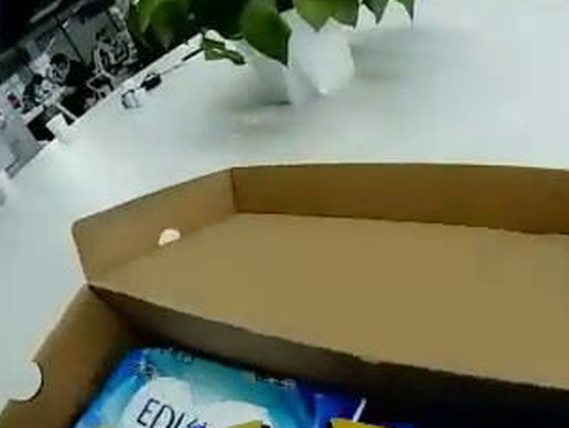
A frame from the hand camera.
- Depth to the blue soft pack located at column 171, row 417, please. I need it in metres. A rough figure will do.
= 0.18
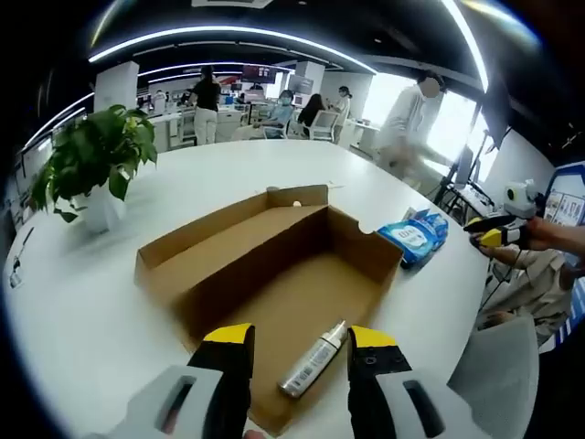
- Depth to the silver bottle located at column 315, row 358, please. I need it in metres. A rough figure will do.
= 0.19
